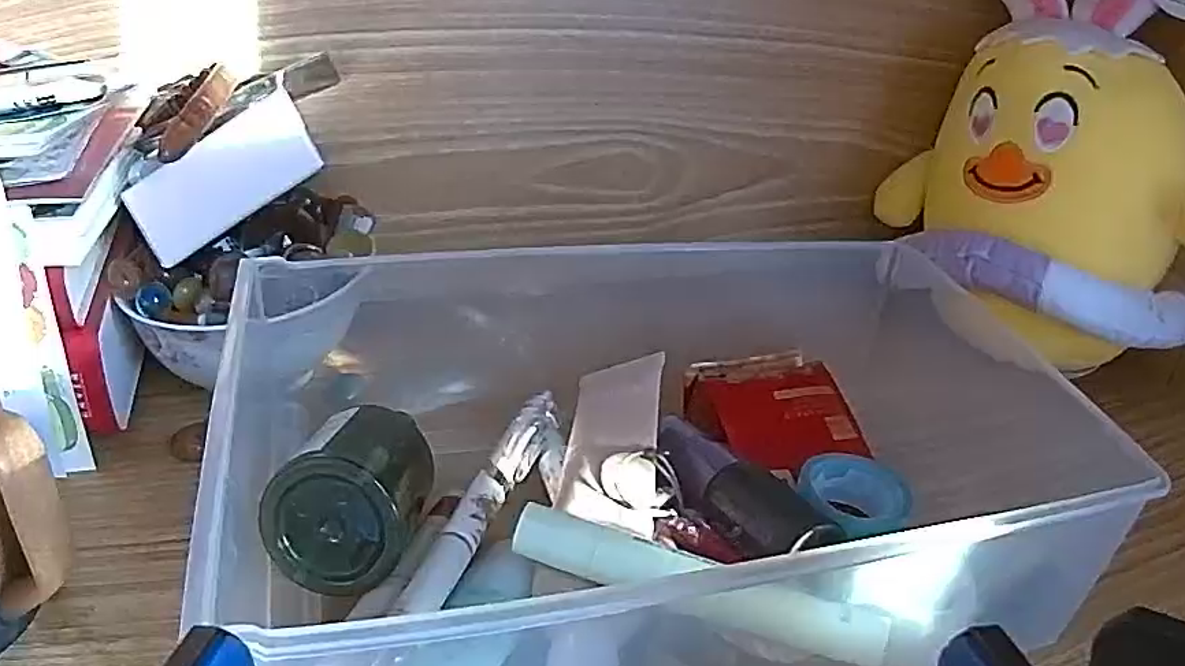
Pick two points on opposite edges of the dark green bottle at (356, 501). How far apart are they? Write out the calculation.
True size ≈ 3.9 cm
Endpoints: (286, 461), (415, 536)
Apparent size = sqrt((415 - 286)^2 + (536 - 461)^2) = 149 px
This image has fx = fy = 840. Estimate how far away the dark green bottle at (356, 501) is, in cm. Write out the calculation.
Depth = focal length * true size / apparent size = 840 * 3.9 / 149 = 22.0 cm
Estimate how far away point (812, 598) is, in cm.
17.8
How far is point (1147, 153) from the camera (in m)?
0.31
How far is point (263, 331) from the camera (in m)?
0.27
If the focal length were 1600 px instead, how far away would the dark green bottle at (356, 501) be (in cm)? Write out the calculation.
Depth = focal length * true size / apparent size = 1600 * 3.9 / 149 = 41.9 cm
